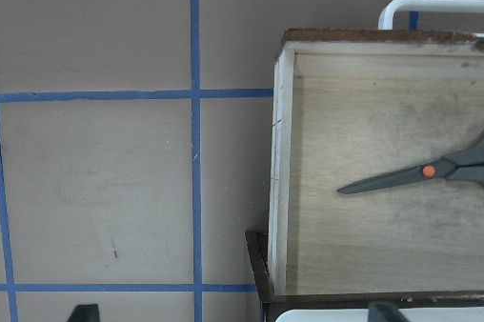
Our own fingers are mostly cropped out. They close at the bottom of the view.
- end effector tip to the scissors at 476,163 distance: 33.5 cm
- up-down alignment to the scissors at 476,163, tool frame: up: 2.3 cm
